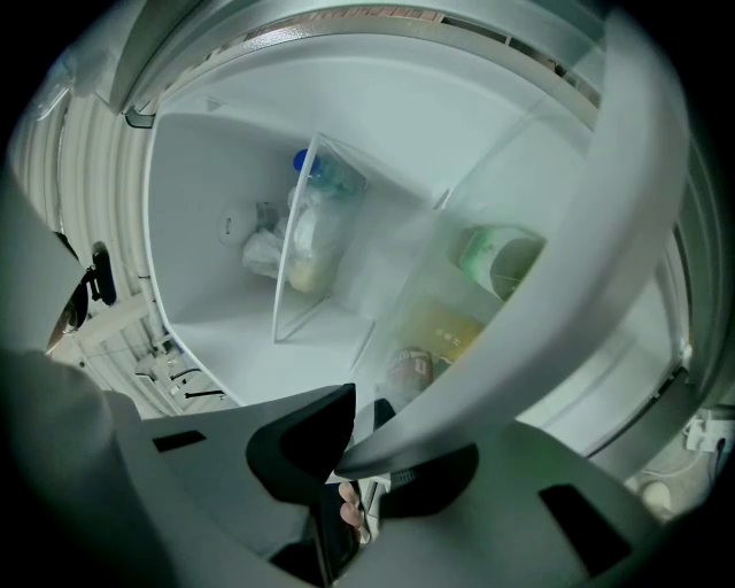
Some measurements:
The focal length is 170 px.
The point at <353, 291> vs the point at <288, 320>: how much deeper into the scene is the first? No need to be exact. 141 millimeters
I want to know how far the point at <327, 261> is from the camera. No need to be exact. 459 millimeters
What distance separates the point at <257, 289> from the point at <288, 320>? No need to be exact. 162 millimeters
Distance of the point at <320, 343> relative to the point at <230, 350>? No need to be exact. 213 millimeters
